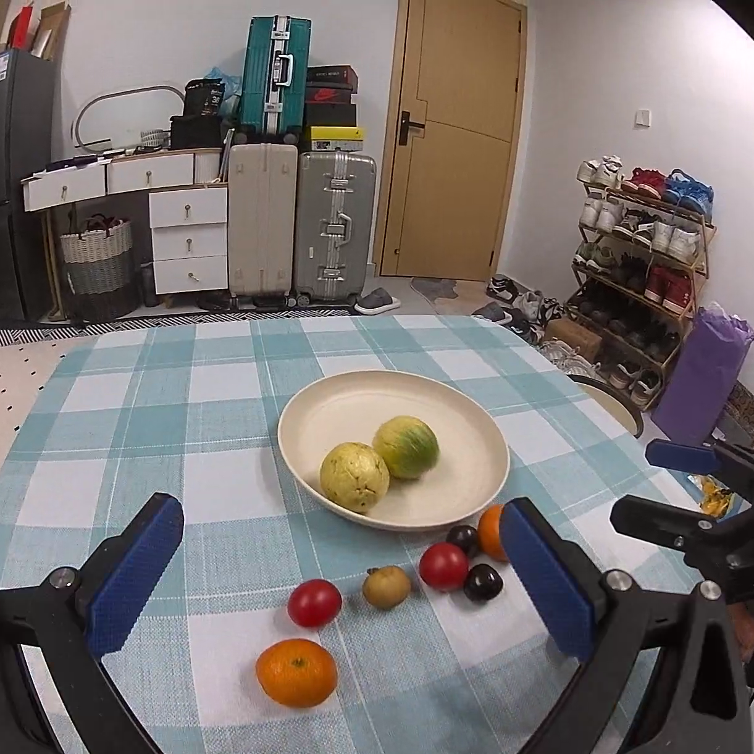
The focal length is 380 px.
Operator: Drag the shoe rack at pixel (641, 246) horizontally toward the nearest side edge of the frame. Which of its sides is at the front, left or right?
Robot: Right
Operator: If something moved straight from the lens to each object at the same pace, which trip, to the yellow guava or the orange mandarin at pixel (297, 671), would be slower?
Robot: The yellow guava
